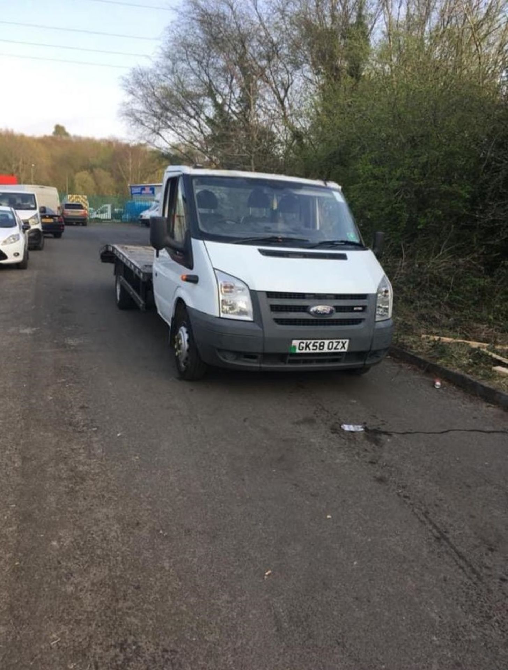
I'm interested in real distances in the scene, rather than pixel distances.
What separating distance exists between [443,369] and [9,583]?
16.6 feet

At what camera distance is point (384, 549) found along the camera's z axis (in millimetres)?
3016

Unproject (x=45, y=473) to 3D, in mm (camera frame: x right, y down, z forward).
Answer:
(-1424, 947, 3676)

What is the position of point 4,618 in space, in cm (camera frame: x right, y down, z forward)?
(-111, 126, 240)

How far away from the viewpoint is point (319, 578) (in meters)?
2.75

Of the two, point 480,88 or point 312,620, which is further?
point 480,88

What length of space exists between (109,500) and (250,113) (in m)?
24.4

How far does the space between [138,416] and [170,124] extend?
103ft

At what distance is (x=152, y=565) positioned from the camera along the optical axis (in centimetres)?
279

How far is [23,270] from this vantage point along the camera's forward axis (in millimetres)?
14133

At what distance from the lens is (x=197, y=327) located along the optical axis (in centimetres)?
517

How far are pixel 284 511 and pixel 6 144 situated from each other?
80746mm

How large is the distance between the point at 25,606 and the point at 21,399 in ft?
9.39

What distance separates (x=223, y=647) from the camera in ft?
7.54

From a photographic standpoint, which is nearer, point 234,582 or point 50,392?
point 234,582

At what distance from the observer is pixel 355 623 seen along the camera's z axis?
2461mm

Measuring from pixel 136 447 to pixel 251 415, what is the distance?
1149 millimetres

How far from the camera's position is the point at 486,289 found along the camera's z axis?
880 centimetres

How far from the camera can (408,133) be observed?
35.3 ft

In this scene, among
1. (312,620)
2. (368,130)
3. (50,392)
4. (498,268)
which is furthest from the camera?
(368,130)

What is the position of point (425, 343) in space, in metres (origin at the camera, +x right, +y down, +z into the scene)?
(2.28, 0.12, 7.17)

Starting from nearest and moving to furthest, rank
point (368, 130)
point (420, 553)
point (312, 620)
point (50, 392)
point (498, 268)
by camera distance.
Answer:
1. point (312, 620)
2. point (420, 553)
3. point (50, 392)
4. point (498, 268)
5. point (368, 130)

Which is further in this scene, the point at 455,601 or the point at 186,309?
the point at 186,309
